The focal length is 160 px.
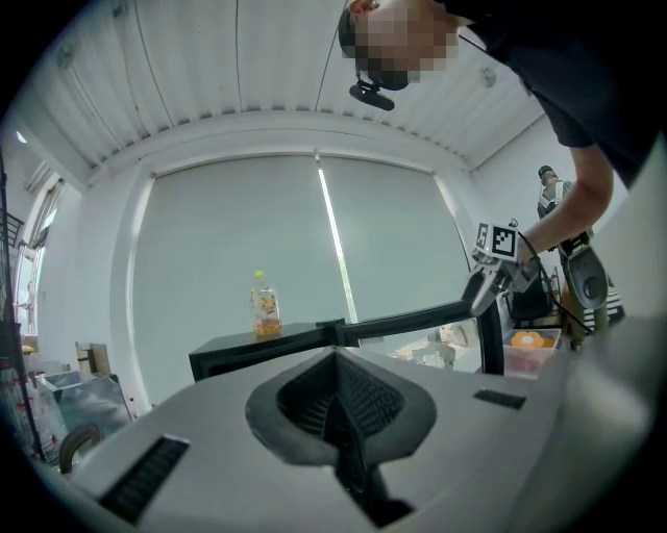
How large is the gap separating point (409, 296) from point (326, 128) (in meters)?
1.835

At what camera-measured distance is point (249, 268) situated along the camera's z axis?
103.8cm

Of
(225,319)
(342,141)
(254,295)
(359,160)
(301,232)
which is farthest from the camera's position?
(359,160)

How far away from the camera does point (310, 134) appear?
1.284 meters

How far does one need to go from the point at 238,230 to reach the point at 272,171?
0.666 m

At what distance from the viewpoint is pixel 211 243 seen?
1.003 metres

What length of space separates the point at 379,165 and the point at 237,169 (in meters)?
1.558

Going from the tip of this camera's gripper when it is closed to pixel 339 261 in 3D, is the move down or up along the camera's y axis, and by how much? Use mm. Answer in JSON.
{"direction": "up", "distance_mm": 113}

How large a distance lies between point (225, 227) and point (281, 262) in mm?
534

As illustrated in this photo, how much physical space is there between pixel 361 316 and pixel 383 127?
2101 millimetres

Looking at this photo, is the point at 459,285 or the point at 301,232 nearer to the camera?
the point at 301,232

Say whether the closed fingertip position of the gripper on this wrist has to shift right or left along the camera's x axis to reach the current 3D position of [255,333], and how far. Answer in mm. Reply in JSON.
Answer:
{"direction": "left", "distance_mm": 238}

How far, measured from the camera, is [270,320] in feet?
1.430

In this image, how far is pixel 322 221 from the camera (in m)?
1.261

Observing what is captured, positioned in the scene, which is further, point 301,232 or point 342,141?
point 342,141

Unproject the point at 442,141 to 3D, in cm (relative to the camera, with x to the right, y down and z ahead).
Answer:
(166.7, -192.8, 165.8)

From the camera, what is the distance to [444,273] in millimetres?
1485

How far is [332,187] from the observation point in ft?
4.505

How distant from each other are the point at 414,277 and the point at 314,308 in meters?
0.956

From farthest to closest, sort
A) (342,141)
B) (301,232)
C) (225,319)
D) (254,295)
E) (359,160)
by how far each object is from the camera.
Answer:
(359,160) > (342,141) > (301,232) > (225,319) > (254,295)

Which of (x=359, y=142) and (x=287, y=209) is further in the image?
(x=359, y=142)

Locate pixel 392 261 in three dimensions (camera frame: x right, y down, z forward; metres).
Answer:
(0.544, -0.068, 1.335)

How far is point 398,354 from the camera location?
114.6 cm

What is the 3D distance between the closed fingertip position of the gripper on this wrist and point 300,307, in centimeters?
100.0

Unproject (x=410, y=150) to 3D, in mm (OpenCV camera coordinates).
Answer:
(1015, -1533, 1605)

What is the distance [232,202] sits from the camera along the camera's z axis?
3.646ft

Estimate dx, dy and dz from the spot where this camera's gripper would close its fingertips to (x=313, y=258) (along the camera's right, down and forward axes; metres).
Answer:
(-0.141, -0.134, 1.057)
